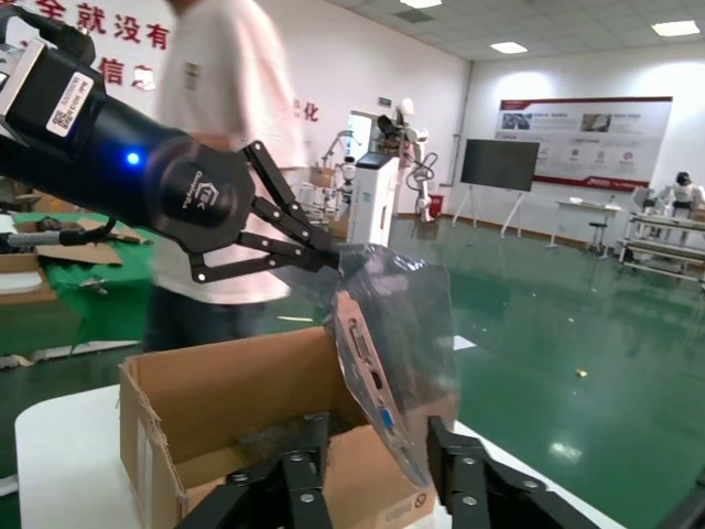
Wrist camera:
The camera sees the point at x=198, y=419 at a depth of 0.57 m.
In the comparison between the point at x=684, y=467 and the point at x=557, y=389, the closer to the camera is the point at x=684, y=467.
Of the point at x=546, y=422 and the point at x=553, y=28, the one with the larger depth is the point at x=553, y=28.
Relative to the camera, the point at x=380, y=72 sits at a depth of 7.01 m.
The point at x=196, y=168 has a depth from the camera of 0.29 m.
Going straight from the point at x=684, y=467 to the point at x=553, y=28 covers 6.09 m.
